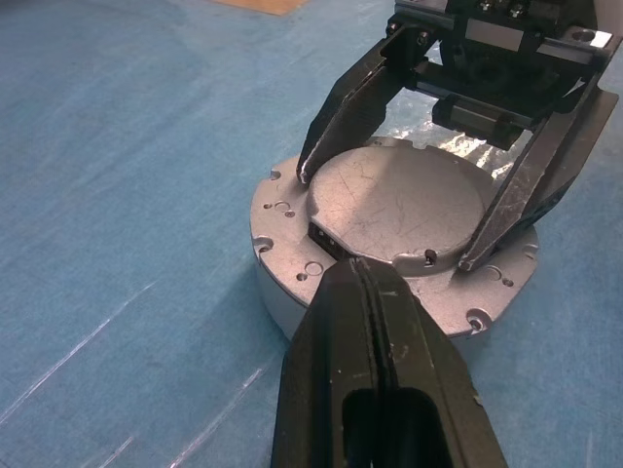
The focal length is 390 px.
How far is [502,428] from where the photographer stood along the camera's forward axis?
122 mm

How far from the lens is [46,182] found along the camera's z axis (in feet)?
0.617

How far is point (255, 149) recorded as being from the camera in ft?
0.696

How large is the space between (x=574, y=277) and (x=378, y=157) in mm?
104

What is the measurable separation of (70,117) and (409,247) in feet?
0.739

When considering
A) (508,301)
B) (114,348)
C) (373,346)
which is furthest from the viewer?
(114,348)

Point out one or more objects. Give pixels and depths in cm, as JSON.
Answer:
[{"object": "short round silver motor housing", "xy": [282, 292], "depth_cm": 10.8}]

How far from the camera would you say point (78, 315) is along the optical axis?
139 millimetres

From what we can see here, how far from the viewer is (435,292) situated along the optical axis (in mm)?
104

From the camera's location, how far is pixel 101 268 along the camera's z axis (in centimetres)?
15.4

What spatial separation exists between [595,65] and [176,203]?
0.555ft

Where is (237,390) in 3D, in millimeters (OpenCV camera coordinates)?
(-25, 50, 124)

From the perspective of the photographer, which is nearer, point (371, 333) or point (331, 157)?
point (371, 333)

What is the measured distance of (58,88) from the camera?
0.250m

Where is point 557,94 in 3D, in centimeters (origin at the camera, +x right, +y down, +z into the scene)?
(8.6, -5.1, 13.4)

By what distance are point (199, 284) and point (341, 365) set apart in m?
0.103

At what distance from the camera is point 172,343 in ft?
0.438

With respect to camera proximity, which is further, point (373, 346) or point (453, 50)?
point (453, 50)
